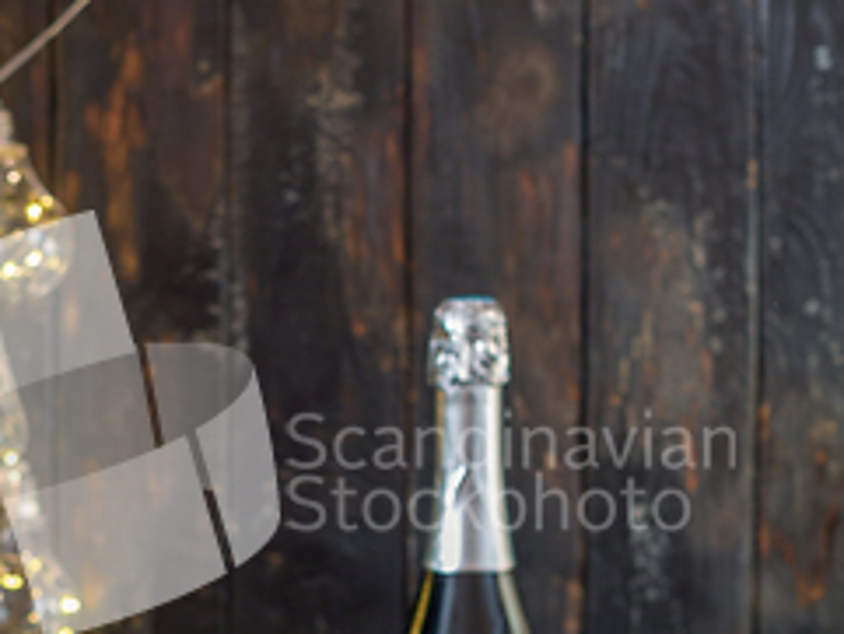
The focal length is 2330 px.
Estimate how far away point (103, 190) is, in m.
1.282
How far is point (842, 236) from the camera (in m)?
1.269
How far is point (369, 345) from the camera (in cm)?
128.1
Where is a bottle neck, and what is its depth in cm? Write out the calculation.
Position in the image: (471, 485)
Edges: (471, 387), (471, 572)
Apparent size = 572 - 387 = 185 px
Actual size ~ 9.4 cm
Distance = focal length * actual size / apparent size = 2330 * 9.4 / 185 = 118.4 cm
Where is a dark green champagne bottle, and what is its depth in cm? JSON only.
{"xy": [464, 621], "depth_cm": 119.8}
